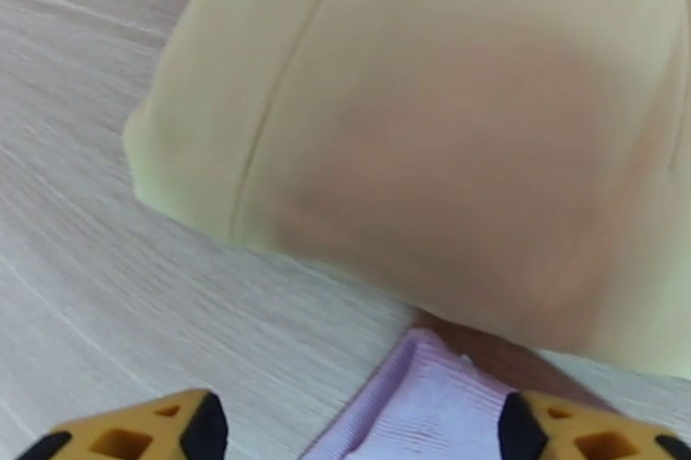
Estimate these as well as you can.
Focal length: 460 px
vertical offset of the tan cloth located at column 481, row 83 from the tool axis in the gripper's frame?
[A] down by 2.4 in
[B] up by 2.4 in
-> B
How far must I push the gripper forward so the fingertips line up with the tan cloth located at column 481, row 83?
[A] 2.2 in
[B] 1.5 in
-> B
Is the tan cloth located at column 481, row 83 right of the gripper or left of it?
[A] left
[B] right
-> B
